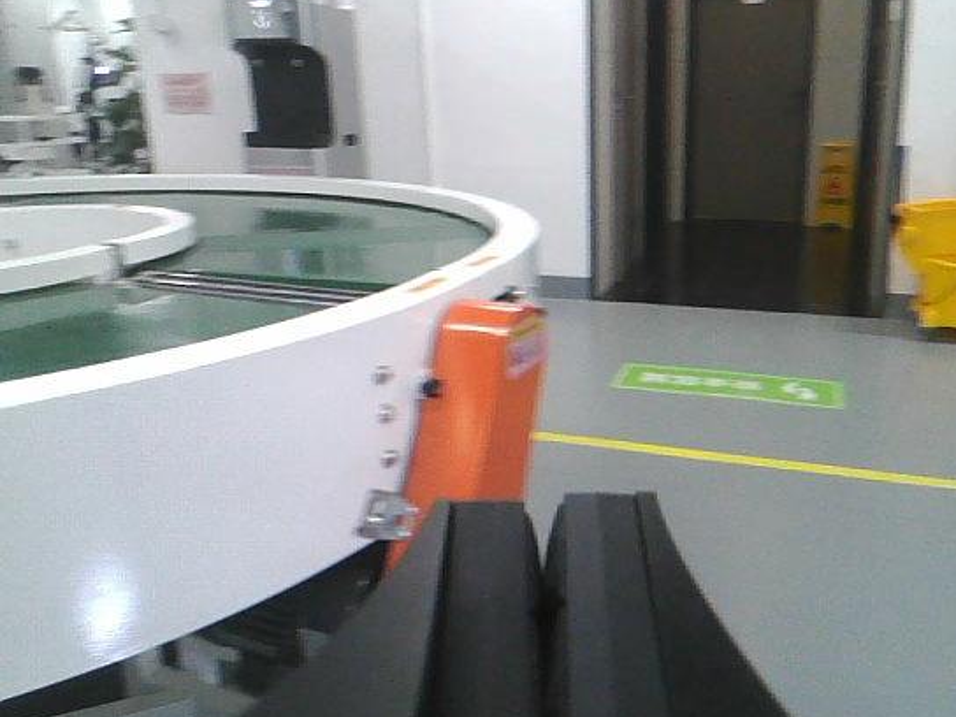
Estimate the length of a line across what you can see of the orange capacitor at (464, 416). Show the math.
Actual span ≈ 12.5 cm
Edges: (421, 409), (531, 427)
Apparent span = √((531 − 421)² + (427 − 409)²) = 111 px
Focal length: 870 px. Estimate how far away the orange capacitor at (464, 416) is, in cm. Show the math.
Depth = focal length × actual span / apparent span = 870 × 12.5 / 111 = 98.0 cm
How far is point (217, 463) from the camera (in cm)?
74.6
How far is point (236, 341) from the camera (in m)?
0.776
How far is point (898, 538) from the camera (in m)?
2.034
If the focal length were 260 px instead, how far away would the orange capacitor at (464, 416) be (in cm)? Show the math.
Depth = focal length × actual span / apparent span = 260 × 12.5 / 111 = 29.3 cm
